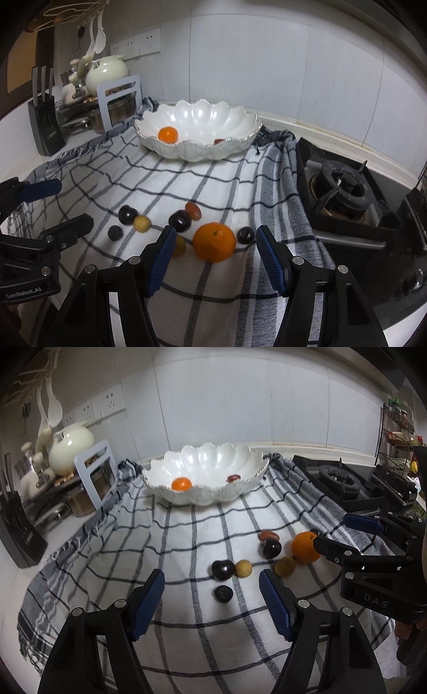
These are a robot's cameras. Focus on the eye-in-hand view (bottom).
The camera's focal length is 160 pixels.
Input: open gripper how much for the wrinkled dark berry at (224, 594)? A rough figure will do.
Output: Roughly 23 mm
Input: What's the camera depth reading for the wrinkled dark berry at (224, 594)? A rough figure will do.
Output: Roughly 179 mm
